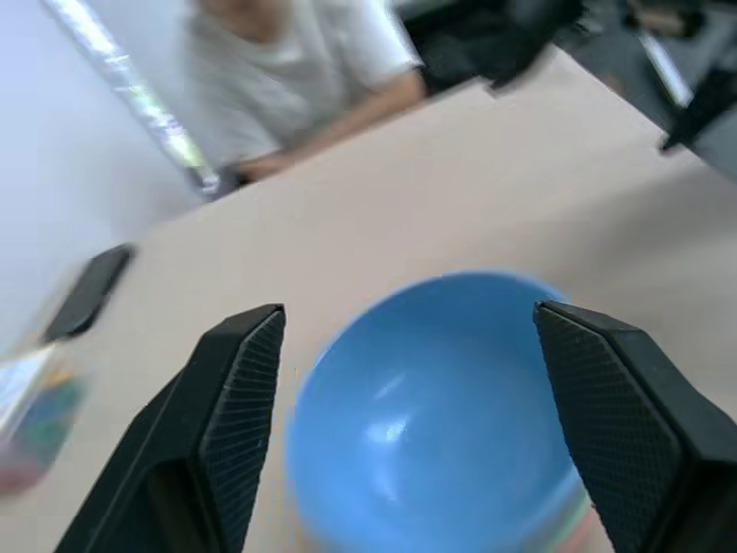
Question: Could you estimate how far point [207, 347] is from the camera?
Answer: 7.6 centimetres

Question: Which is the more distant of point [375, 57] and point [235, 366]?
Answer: point [375, 57]

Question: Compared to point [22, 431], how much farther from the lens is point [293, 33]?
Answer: 43.7 centimetres

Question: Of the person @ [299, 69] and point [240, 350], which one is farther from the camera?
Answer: the person @ [299, 69]

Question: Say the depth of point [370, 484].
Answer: 23.7 centimetres

